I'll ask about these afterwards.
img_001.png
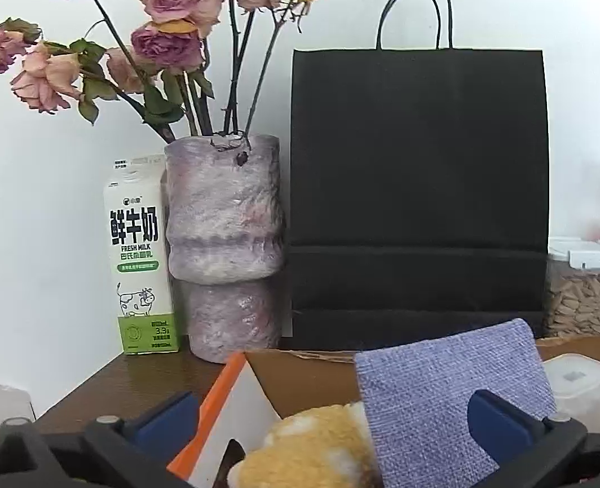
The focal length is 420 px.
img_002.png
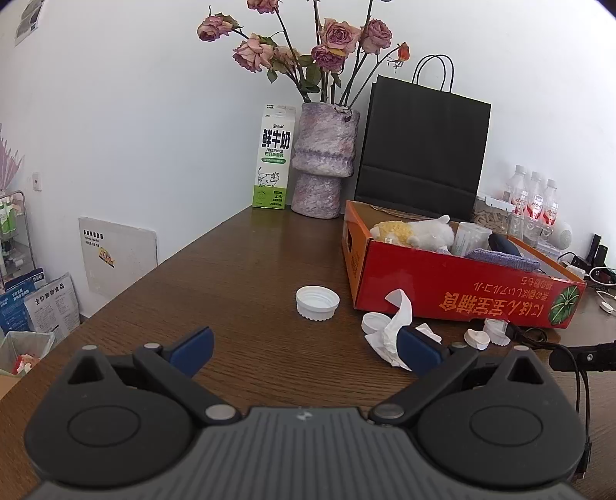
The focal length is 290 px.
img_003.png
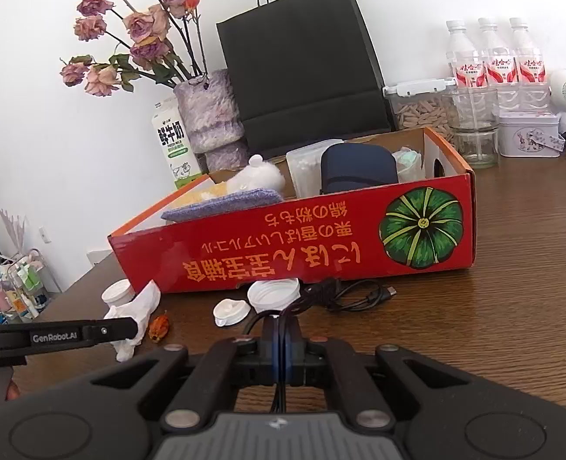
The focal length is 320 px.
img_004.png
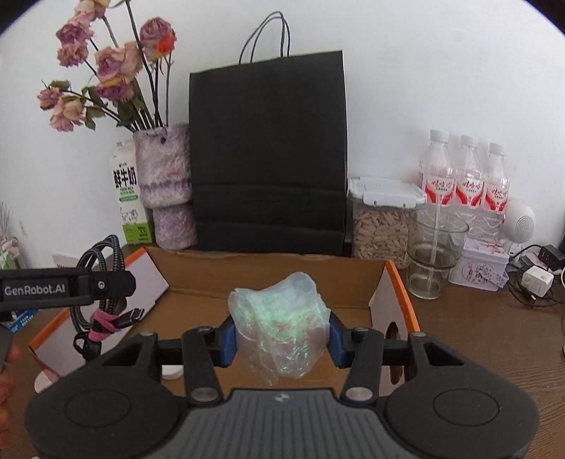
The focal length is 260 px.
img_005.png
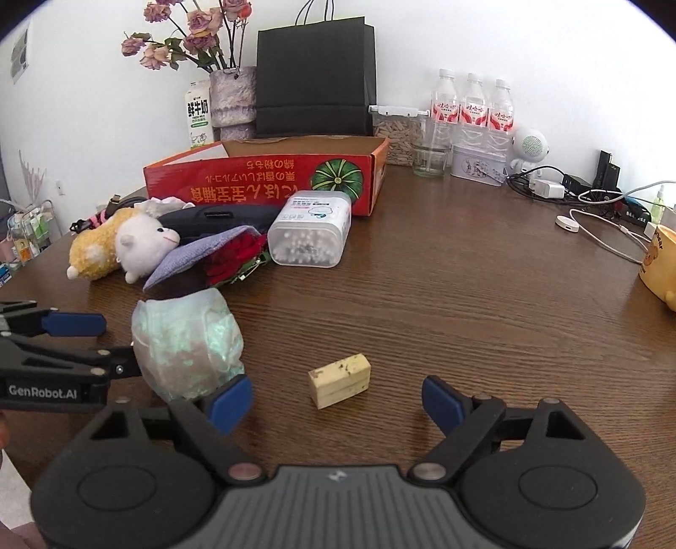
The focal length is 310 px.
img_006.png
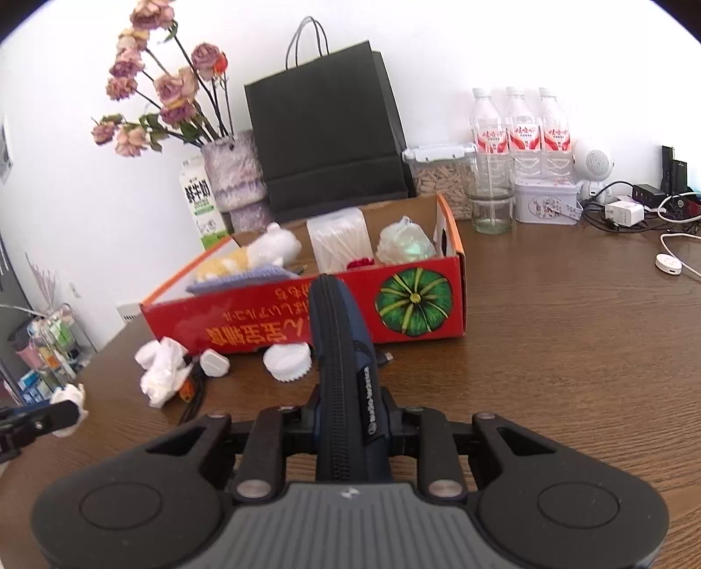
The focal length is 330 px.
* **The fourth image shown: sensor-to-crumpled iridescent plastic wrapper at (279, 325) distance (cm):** 11.6
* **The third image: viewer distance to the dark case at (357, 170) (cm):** 27.9
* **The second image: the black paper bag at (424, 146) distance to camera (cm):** 51.7
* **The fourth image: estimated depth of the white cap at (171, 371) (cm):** 22.4
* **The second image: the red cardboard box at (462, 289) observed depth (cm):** 25.3
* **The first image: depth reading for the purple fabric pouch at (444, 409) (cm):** 15.8
